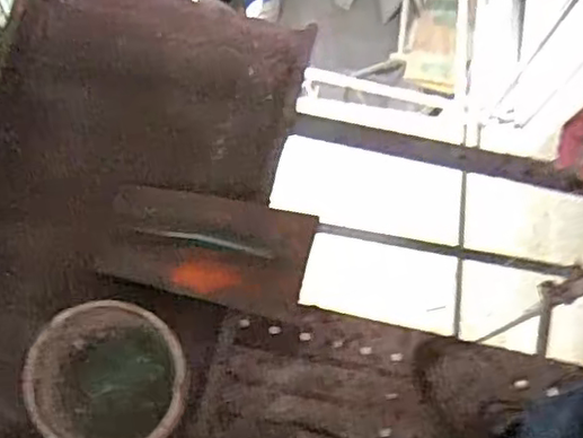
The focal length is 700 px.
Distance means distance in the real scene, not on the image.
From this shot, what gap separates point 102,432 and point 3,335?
25.7 centimetres

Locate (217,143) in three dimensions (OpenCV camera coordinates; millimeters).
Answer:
(-126, -125, 1171)

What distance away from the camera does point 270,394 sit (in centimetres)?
108.6

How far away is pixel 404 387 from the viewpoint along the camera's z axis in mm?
1124

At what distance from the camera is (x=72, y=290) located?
3.407 feet

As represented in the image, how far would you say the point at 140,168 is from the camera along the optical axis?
1.150 meters

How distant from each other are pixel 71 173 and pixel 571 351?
2.218 m

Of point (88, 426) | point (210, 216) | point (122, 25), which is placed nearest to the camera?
point (88, 426)

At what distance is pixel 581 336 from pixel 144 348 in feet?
7.231

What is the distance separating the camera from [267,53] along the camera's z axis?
1183mm

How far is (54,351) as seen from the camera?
945 mm

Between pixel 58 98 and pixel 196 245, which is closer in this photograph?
pixel 196 245

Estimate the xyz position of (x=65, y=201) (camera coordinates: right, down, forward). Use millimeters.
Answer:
(-373, -29, 1128)

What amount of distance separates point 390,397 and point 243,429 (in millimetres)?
238

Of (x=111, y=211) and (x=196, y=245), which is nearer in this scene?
(x=196, y=245)

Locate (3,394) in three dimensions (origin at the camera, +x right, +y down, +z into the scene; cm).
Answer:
(-43.7, 26.6, 101.8)

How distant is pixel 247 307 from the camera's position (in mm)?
1016

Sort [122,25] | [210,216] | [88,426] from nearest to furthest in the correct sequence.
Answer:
[88,426], [210,216], [122,25]

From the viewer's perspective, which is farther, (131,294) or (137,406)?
(131,294)

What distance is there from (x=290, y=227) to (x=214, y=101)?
0.959ft

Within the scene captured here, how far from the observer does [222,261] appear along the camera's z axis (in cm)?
99.9

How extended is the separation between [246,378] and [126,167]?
39.6cm

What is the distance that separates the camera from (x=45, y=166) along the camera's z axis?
1.119m
